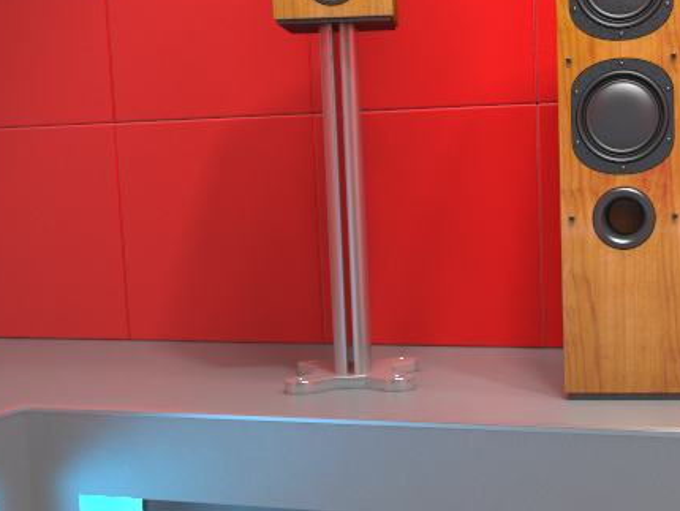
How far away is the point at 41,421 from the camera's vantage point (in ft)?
8.03

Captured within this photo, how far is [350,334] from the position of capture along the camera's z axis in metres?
2.60

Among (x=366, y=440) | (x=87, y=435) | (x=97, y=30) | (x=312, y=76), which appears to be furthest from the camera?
(x=97, y=30)

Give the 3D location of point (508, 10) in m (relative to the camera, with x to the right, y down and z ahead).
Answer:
(0.34, -0.49, 2.85)

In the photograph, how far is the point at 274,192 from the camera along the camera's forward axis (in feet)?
10.2

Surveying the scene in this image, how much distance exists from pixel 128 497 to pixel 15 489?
0.21m

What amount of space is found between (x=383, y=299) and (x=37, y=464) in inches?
34.6

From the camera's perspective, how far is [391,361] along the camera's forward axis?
2.64 m

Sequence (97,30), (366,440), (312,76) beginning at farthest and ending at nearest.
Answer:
(97,30) > (312,76) > (366,440)

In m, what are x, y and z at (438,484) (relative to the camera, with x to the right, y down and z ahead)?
(0.15, 0.35, 2.15)

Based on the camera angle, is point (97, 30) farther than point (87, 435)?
Yes

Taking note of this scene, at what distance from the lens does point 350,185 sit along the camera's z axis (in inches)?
97.6

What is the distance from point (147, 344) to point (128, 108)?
53cm

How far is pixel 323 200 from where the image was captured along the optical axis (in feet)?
10.0

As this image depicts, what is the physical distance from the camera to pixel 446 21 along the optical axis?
2910 mm

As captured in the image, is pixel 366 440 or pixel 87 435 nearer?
pixel 366 440

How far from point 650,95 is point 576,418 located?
20.6 inches

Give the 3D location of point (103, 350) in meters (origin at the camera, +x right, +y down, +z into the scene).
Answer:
(-0.52, 0.21, 3.15)

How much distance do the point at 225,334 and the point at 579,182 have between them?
1.18 metres

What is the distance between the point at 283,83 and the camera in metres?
3.08

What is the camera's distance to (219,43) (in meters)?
3.14

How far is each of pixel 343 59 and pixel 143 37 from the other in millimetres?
883

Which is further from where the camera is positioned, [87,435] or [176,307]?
[176,307]
